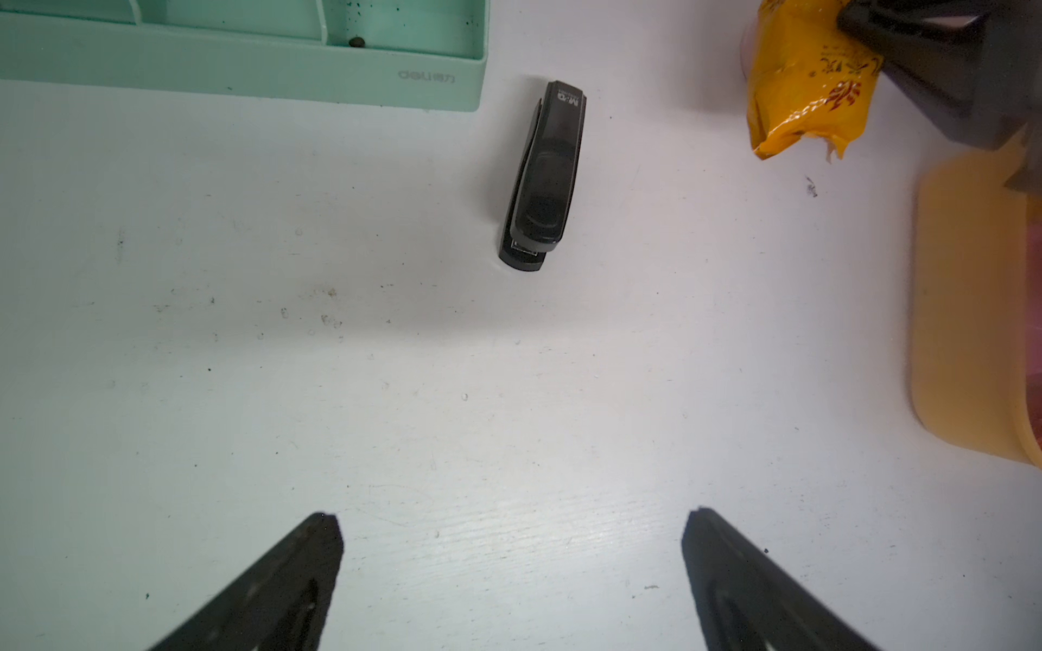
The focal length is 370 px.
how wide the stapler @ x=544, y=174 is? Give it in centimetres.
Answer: Approximately 3.2 centimetres.
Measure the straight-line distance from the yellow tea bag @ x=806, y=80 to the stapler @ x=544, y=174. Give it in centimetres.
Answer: 13.1 centimetres
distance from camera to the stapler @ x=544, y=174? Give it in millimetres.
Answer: I'd estimate 203 millimetres.
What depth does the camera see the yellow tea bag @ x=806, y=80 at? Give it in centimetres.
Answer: Around 17.5 centimetres.
